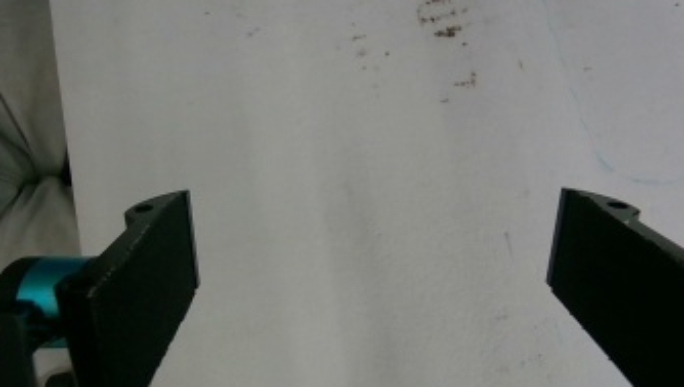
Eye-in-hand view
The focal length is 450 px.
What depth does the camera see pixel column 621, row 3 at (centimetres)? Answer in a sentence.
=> Its depth is about 27.5 centimeters.
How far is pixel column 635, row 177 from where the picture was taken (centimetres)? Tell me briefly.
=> Approximately 25.8 centimeters.
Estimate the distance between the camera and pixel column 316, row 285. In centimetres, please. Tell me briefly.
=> 24.5 centimeters or so.
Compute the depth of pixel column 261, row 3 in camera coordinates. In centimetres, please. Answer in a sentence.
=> Pixel column 261, row 3 sits about 27.2 centimeters away.
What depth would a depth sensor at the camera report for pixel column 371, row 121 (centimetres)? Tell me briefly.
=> Maybe 26.0 centimeters.
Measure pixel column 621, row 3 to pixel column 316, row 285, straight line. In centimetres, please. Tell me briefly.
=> roughly 25.1 centimeters
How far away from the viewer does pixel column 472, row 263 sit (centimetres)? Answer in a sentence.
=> It's about 24.8 centimeters away.
